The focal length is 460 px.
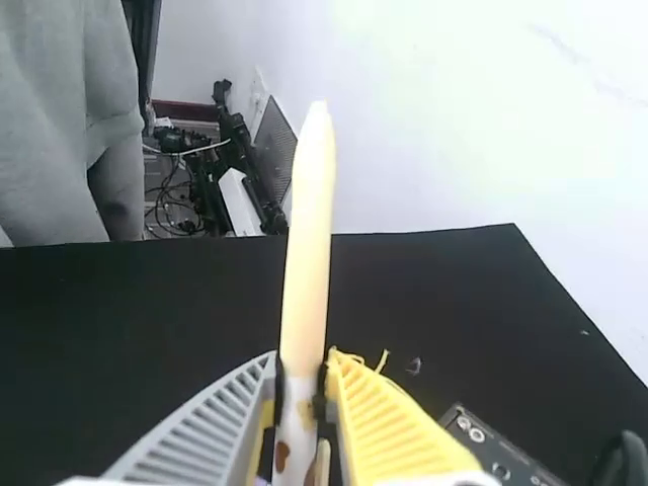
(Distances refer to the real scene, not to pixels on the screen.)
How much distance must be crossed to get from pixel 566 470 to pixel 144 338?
1.319 feet

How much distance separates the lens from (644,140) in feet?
1.773

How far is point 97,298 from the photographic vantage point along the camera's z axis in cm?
38.1

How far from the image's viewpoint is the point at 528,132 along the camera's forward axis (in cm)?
66.1

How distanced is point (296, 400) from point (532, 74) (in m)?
0.669

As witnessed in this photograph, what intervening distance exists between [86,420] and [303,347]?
273 millimetres

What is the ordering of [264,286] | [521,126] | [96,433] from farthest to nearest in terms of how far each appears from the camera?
[521,126] → [264,286] → [96,433]

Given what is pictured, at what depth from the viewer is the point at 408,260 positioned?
0.535m

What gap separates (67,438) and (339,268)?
28.5 centimetres

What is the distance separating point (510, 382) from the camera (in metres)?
0.475

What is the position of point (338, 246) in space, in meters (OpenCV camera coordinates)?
(0.028, 0.009, 0.513)

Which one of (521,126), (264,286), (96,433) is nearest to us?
(96,433)

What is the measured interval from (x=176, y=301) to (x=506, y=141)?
1.765 ft

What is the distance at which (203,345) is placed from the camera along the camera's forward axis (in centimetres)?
38.6

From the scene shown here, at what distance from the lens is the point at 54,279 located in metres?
0.378

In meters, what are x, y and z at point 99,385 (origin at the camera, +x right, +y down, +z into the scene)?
(-0.157, 0.108, 0.340)

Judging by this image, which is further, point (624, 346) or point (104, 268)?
point (624, 346)

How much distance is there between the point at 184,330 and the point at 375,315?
190 millimetres

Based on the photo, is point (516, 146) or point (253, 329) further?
point (516, 146)

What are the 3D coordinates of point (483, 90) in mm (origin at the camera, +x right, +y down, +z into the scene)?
(263, -228, 715)

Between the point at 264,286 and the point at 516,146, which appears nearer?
the point at 264,286

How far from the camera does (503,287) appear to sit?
1.840 feet

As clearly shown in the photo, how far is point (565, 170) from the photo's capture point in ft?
2.042
